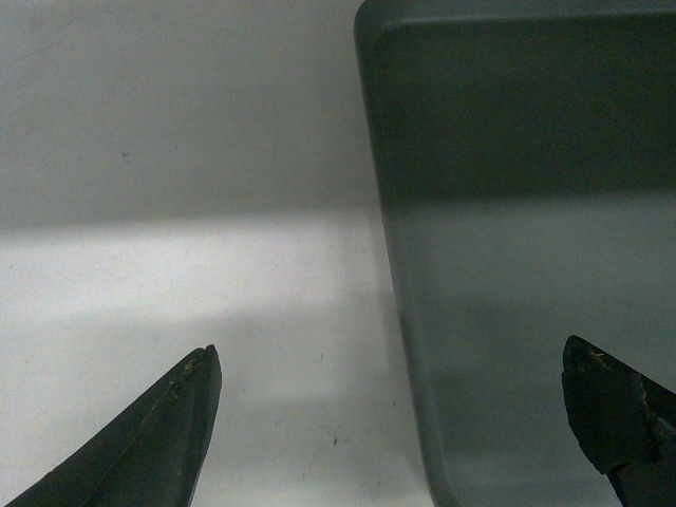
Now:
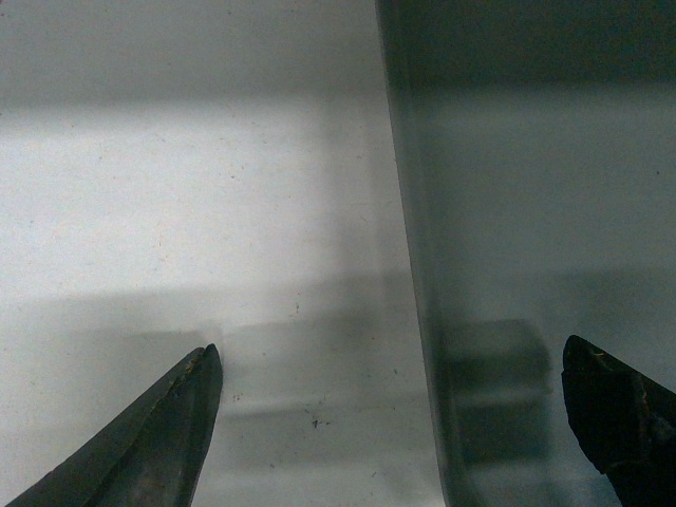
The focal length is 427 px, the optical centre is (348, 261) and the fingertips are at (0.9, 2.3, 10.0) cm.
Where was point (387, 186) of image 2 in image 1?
[384, 269]
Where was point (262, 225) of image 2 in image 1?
[296, 299]
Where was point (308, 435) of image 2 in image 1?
[330, 451]
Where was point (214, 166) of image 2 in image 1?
[263, 257]
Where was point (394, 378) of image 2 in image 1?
[394, 408]
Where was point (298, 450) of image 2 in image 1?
[323, 462]
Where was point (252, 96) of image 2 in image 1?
[290, 210]
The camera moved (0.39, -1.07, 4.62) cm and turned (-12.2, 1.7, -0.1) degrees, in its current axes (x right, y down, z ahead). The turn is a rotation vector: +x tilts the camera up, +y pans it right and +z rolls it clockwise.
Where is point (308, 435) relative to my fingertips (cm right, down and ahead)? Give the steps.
In image 1: (330, 451)
Lens distortion: small
Without the rotation = (330, 451) rotated by (12.2, -1.7, 0.1) degrees = (319, 350)
Shift in y = 350 - 435 = -85 px
Pixels from centre = 350 - 261 = 89 px
Depth = (focal length * move down - pixels from centre * move ahead) / shift = (427 * (-1.07) - 89 * 4.62) / (-85) = (-456.89 - 411.18) / (-85) = -868.07 / (-85) = 10.2 cm
Right of the camera = (x - centre x) * depth / focal length = (308 - 348) * 10.2 / 427 = -1.0 cm
Down from the camera = (y - centre y) * depth / focal length = (435 - 261) * 10.2 / 427 = 4.2 cm
Offset = (right, down, depth) - fingertips = (-1.0, 4.2, 10.2) - (0.9, 2.3, 10.0) = (-1.9, 1.9, 0.2) cm
Between the fingers? maybe
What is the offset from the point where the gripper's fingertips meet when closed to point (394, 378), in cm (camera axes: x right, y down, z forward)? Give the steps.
In image 1: (394, 408)
Lens distortion: small
Without the rotation = (394, 408) rotated by (12.2, -1.7, 0.1) degrees = (379, 312)
Shift in y = 312 - 378 = -66 px
Pixels from centre = 312 - 261 = 51 px
Depth = (focal length * move down - pixels from centre * move ahead) / shift = (427 * (-1.07) - 51 * 4.62) / (-66) = (-456.89 - 235.62) / (-66) = -692.51 / (-66) = 10.5 cm
Right of the camera = (x - centre x) * depth / focal length = (394 - 348) * 10.5 / 427 = 1.1 cm
Down from the camera = (y - centre y) * depth / focal length = (378 - 261) * 10.5 / 427 = 2.9 cm
Offset = (right, down, depth) - fingertips = (1.1, 2.9, 10.5) - (0.9, 2.3, 10.0) = (0.2, 0.6, 0.5) cm
Between the fingers? yes
